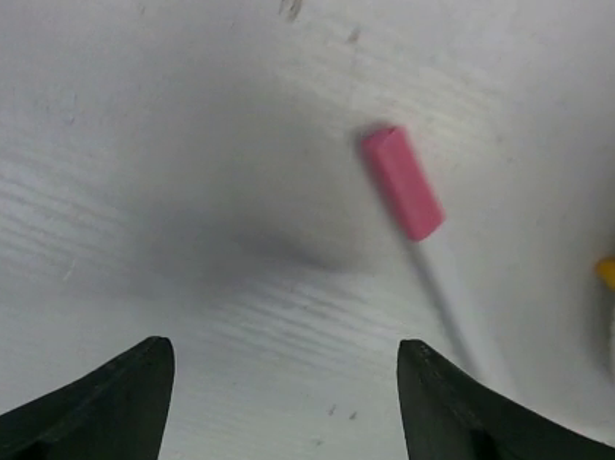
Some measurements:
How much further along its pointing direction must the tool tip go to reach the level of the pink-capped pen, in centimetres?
Around 4 cm.
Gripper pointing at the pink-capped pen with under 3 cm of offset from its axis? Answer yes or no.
No.
